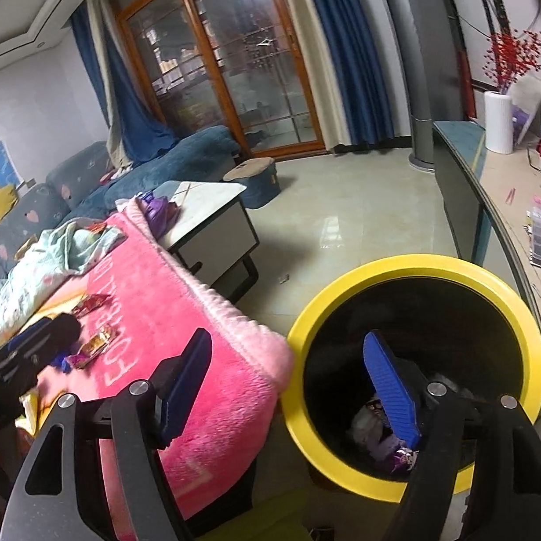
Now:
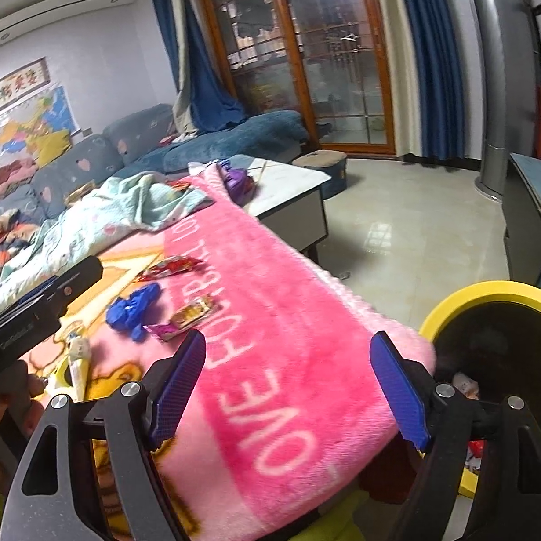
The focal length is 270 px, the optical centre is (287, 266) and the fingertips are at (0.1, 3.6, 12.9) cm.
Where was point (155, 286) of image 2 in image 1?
[78, 324]
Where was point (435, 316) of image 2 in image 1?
[312, 308]
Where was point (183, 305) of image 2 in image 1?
[92, 336]
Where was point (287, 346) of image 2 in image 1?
[158, 358]
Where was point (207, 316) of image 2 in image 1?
[109, 342]
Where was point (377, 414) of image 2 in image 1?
[222, 414]
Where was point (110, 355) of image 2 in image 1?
[50, 388]
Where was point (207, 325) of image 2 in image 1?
[109, 350]
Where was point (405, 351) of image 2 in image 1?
[252, 350]
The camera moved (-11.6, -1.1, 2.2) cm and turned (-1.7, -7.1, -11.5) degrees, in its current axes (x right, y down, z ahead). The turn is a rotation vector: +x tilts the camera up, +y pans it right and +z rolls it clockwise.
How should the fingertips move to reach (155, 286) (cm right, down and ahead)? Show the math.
In image 1: (78, 324)
Lens distortion: too large to triangulate
Depth: about 33.0 cm
Right of the camera: about -17.7 cm
Down from the camera: about 2.6 cm
Offset = (right, down, depth) - fingertips = (-17.7, 2.6, 33.0) - (0.1, 3.6, 12.9) = (-17.8, -1.0, 20.1) cm
Between the fingers? no
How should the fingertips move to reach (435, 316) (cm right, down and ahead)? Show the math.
In image 1: (312, 308)
Lens distortion: too large to triangulate
Depth: about 27.5 cm
Right of the camera: about 17.1 cm
Down from the camera: about 5.7 cm
Offset = (right, down, depth) - fingertips = (17.1, 5.7, 27.5) - (0.1, 3.6, 12.9) = (17.0, 2.1, 14.6) cm
Between the fingers? no
